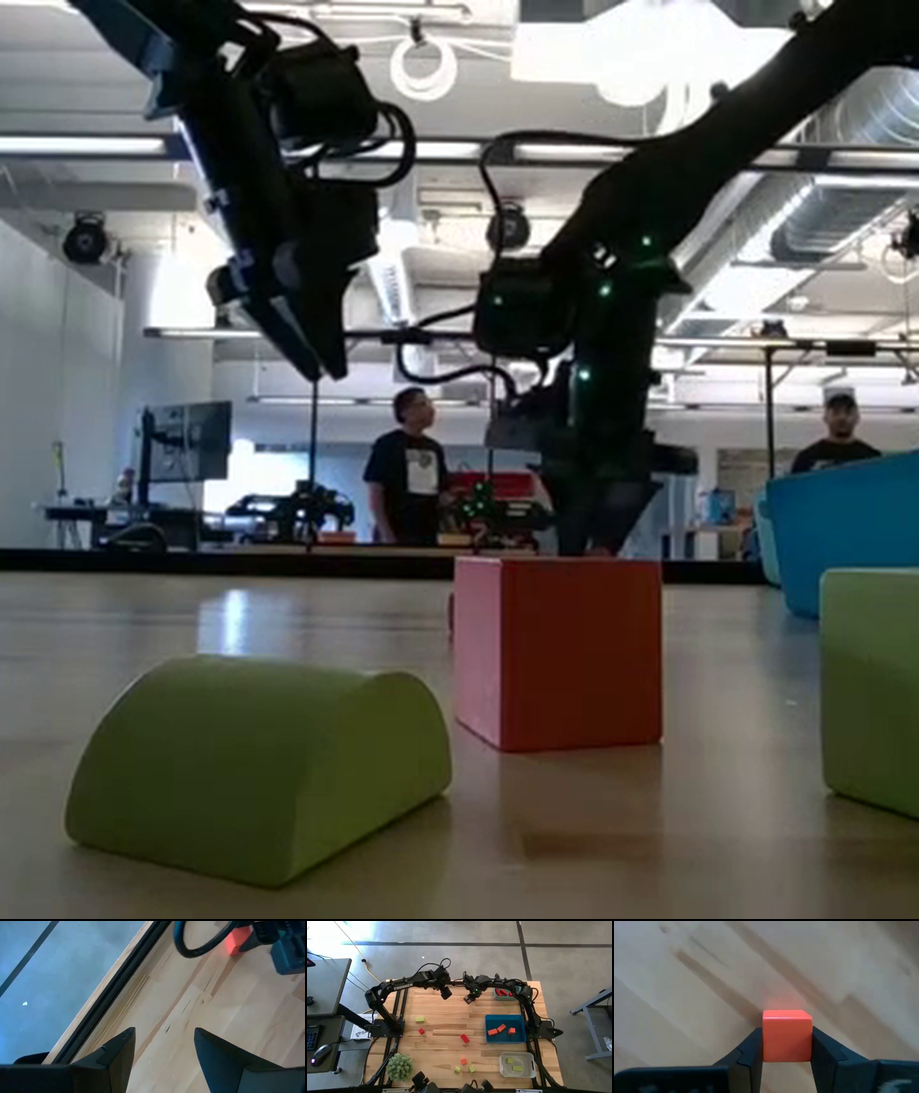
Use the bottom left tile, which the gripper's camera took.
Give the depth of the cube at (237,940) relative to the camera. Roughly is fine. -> I'd estimate 0.24 meters.
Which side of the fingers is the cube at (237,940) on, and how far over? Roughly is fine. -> Roughly 0.12 meters to the right.
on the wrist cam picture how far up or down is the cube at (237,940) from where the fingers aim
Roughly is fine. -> It's 0.07 meters up.
